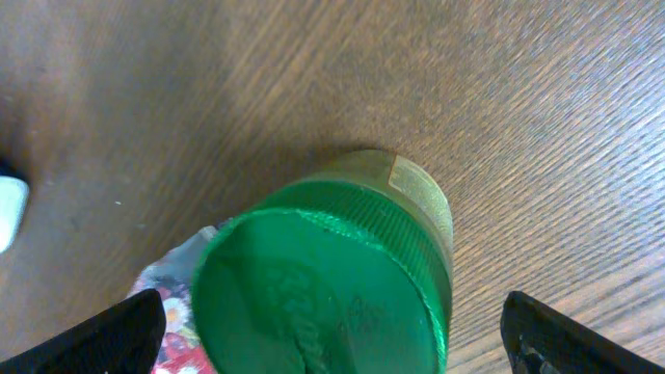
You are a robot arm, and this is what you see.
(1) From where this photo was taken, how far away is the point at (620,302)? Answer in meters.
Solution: 0.132m
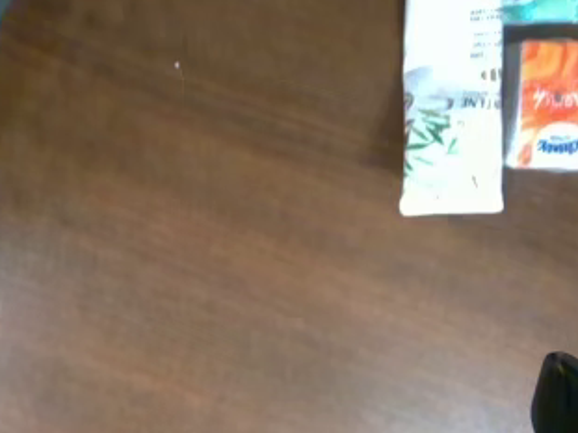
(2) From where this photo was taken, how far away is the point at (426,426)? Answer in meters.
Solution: 0.404m
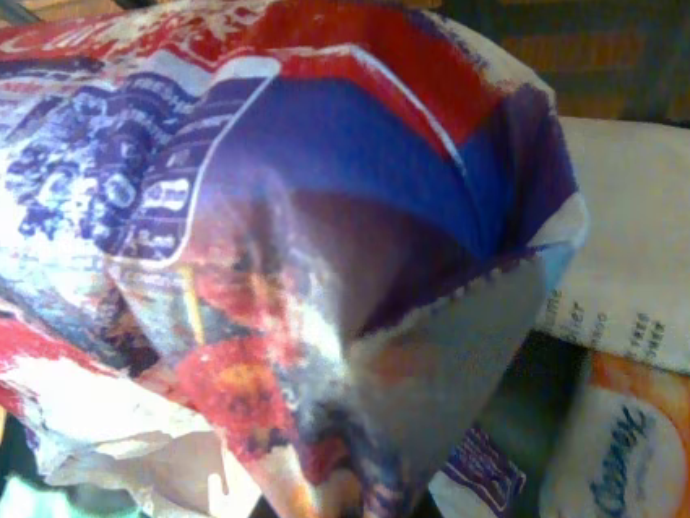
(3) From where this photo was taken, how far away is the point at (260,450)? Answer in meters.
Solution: 0.070m
